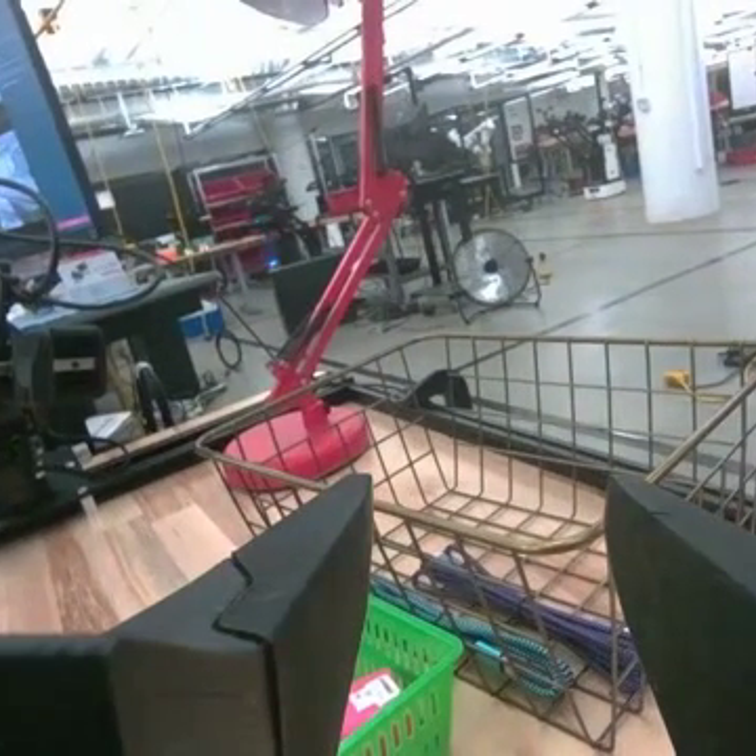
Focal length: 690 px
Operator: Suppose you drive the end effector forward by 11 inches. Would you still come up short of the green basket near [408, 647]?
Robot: no
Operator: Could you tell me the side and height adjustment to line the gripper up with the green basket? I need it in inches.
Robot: left by 0.8 inches, down by 6.9 inches
